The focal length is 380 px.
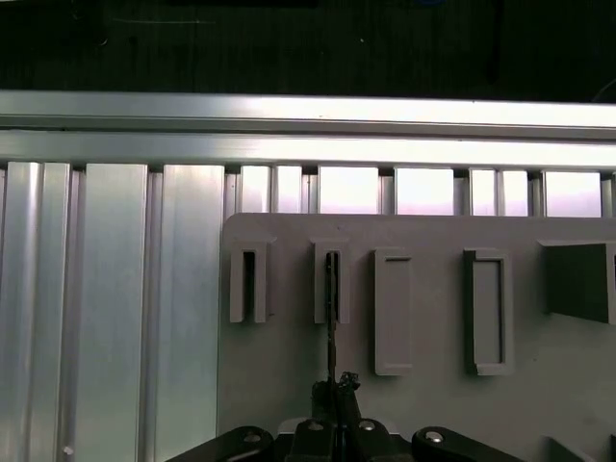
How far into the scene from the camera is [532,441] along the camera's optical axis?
0.185m

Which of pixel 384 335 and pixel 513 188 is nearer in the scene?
pixel 384 335

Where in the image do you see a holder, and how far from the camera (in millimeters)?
(433, 405), 185 millimeters

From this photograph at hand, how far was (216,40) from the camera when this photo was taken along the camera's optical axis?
3.321ft

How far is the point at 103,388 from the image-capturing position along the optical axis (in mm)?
187

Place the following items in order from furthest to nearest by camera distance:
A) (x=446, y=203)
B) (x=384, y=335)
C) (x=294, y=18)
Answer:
(x=294, y=18) > (x=446, y=203) > (x=384, y=335)

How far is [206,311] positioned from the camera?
7.46 inches

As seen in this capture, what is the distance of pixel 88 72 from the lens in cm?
99.9

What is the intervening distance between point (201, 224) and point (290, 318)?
0.065 meters

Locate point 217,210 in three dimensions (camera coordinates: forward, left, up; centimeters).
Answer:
(19.4, 4.5, 1.3)

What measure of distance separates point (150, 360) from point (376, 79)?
1.001m

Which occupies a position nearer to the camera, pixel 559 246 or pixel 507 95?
pixel 559 246

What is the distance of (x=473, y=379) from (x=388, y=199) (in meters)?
0.099

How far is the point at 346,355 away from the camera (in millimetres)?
186

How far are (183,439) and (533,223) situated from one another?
0.206 meters

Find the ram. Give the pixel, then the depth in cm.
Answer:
(332, 290), 17.0 cm

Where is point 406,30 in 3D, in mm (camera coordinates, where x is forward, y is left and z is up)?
(1037, -274, 565)

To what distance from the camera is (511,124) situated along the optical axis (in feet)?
0.657

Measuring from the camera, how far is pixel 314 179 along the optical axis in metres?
0.199
